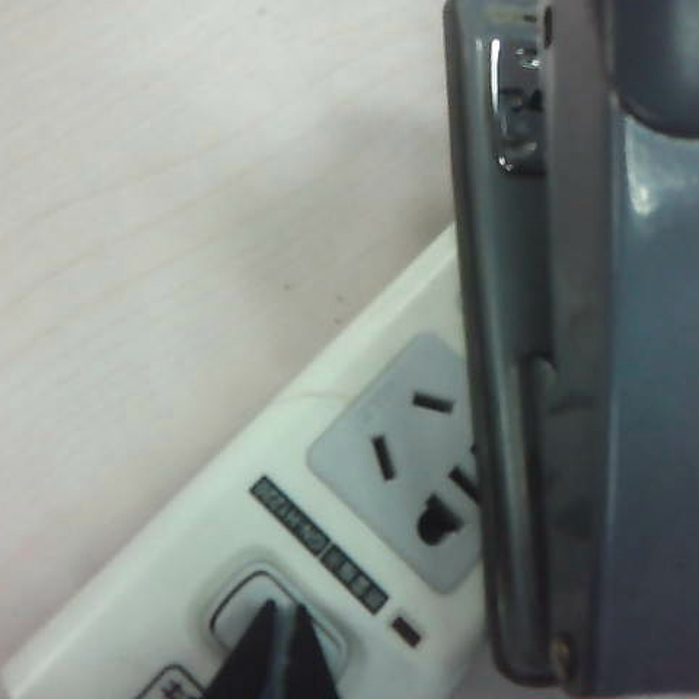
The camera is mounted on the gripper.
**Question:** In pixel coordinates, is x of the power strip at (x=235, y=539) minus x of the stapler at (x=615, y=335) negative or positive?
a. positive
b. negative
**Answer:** b.

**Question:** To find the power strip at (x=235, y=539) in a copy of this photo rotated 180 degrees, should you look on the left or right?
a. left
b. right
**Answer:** b.

